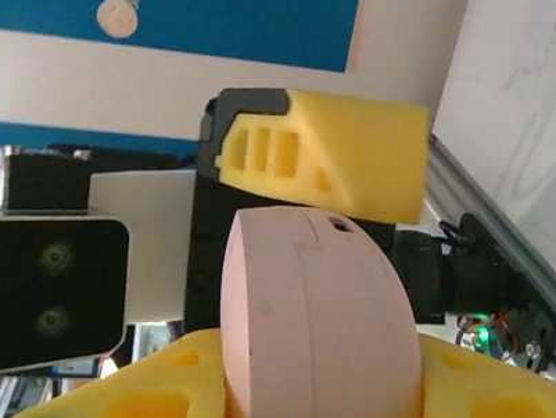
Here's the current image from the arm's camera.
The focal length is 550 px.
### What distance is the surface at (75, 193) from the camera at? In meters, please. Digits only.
0.165

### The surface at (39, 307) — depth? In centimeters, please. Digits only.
15.3

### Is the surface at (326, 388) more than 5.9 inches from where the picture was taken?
No

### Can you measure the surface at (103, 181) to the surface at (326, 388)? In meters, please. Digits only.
0.129

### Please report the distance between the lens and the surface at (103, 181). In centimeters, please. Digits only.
18.0

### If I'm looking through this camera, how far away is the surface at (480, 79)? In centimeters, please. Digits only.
62.1

